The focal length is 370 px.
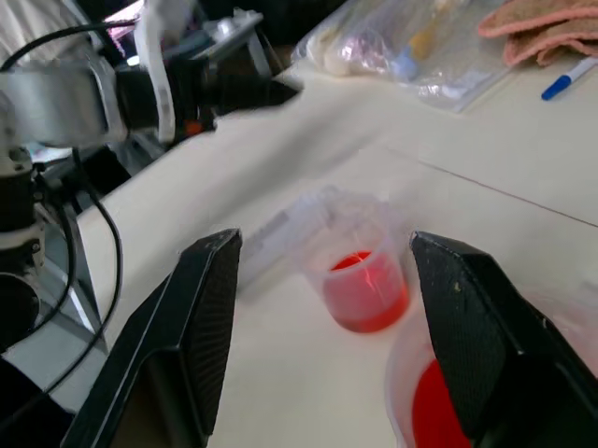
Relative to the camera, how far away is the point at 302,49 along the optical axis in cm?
69.9

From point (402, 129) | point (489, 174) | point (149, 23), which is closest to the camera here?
point (149, 23)

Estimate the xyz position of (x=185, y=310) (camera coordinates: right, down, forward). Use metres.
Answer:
(-0.019, 0.014, 0.063)

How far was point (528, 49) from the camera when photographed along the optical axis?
0.424 meters

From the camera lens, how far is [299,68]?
28.88 inches

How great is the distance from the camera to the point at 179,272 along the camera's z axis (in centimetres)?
7.1

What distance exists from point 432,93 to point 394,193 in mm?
191

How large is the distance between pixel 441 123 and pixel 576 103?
0.435ft

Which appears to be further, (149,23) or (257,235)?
(257,235)

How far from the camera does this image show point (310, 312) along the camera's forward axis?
0.326 m

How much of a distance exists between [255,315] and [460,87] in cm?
38.3

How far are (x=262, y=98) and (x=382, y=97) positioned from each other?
0.276 metres

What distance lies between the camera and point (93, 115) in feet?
0.880

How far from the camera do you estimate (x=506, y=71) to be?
45.6cm

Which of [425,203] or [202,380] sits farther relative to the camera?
[425,203]

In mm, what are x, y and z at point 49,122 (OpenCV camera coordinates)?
(-175, -74, 258)

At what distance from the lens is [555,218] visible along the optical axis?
0.296 meters

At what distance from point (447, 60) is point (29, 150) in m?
0.512

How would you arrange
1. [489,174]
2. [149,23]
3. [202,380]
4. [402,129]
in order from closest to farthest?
[202,380]
[149,23]
[489,174]
[402,129]

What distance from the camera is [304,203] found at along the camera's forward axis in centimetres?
42.9

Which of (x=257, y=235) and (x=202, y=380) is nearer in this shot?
(x=202, y=380)

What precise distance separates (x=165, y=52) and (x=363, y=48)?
382mm

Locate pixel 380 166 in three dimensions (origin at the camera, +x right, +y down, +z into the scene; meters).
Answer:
(0.100, -0.069, 0.428)
